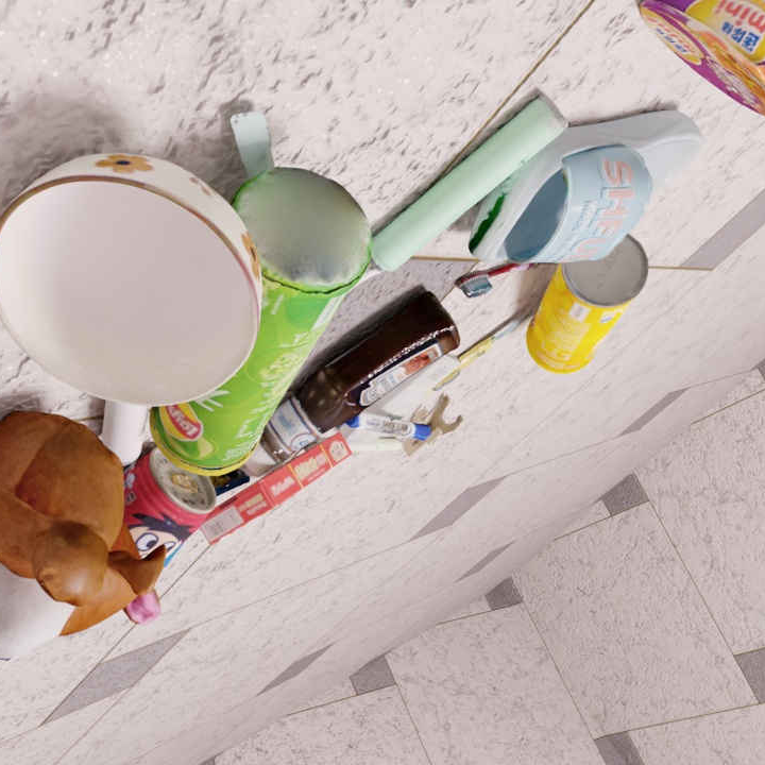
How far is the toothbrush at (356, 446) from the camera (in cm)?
96.8
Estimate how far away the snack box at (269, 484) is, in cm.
81.3
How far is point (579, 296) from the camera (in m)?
0.836
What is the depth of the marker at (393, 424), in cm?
87.6
